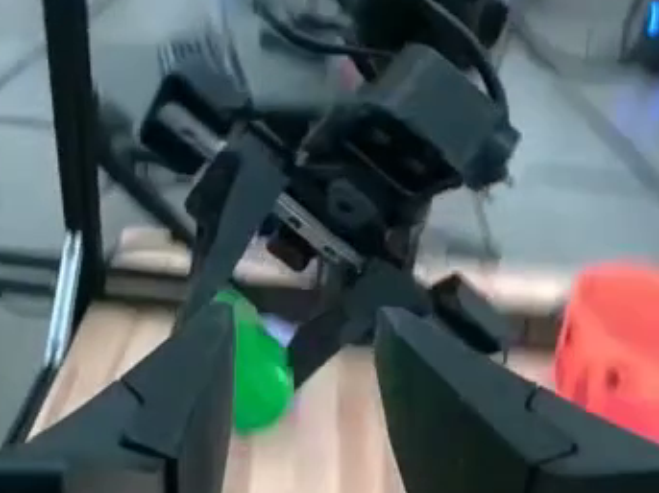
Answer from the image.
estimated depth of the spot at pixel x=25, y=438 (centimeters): 61.1
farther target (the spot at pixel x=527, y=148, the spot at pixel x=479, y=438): spot at pixel x=527, y=148
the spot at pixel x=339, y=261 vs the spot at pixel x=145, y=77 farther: spot at pixel x=145, y=77
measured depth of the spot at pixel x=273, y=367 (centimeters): 23.8
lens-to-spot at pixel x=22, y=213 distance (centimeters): 238.2
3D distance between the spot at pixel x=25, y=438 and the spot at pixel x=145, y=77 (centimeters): 88.6
